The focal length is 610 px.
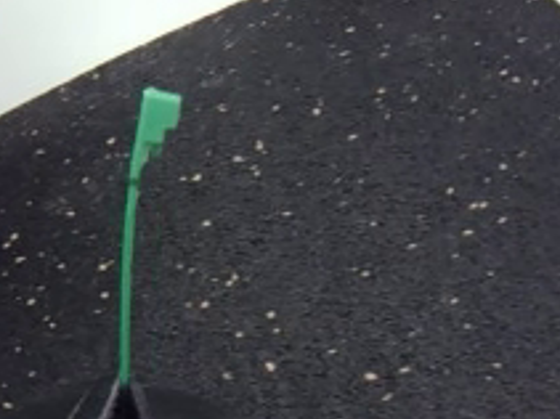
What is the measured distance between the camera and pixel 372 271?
0.368m

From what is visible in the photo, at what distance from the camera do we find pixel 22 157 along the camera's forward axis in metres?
0.468

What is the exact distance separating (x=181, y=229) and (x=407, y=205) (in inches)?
5.98

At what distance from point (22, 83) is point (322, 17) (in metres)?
0.291

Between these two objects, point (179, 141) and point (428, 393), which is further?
point (179, 141)

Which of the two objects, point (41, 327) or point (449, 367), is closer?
point (449, 367)

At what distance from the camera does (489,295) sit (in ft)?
1.143

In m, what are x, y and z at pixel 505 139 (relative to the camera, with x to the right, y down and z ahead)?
(0.162, -0.049, 0.405)

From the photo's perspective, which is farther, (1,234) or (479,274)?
(1,234)

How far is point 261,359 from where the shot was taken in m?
0.348

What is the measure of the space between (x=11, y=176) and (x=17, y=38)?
211 mm

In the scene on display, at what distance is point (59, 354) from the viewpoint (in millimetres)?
367

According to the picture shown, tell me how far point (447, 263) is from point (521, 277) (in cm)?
4.9

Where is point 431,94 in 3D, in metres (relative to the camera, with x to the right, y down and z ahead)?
(0.115, -0.084, 0.435)

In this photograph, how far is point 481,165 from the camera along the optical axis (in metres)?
0.396

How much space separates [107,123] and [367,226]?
0.227 meters

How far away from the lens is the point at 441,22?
474 mm

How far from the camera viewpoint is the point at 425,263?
1.200 ft

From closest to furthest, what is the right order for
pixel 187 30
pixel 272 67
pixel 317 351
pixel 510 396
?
pixel 510 396 → pixel 317 351 → pixel 272 67 → pixel 187 30

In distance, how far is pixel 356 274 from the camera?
369 mm

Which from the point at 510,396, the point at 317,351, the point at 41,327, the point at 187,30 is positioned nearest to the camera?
the point at 510,396

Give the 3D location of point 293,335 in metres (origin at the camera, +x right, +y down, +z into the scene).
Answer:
(0.009, 0.074, 0.354)

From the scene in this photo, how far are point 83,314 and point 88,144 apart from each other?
0.149 m
